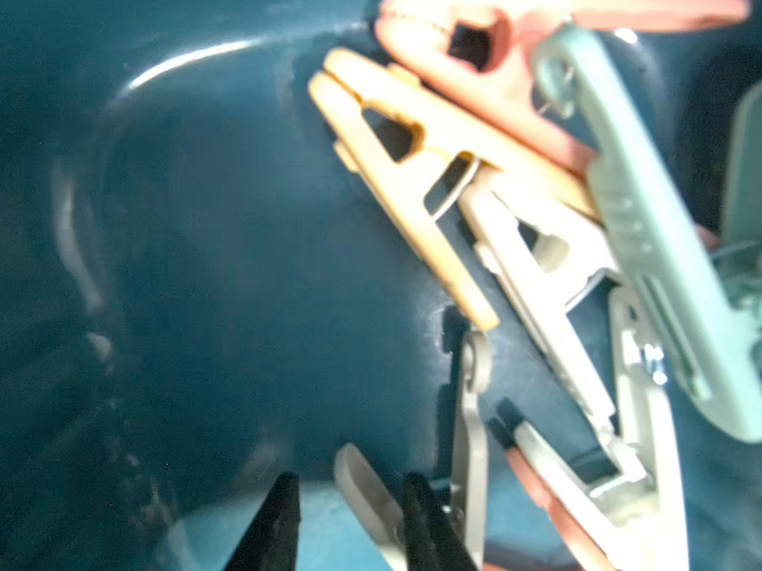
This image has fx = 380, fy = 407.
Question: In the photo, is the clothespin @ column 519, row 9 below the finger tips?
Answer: no

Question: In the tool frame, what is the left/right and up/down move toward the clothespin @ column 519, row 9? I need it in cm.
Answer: right by 3 and up by 10

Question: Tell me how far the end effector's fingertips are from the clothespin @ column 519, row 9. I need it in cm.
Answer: 10

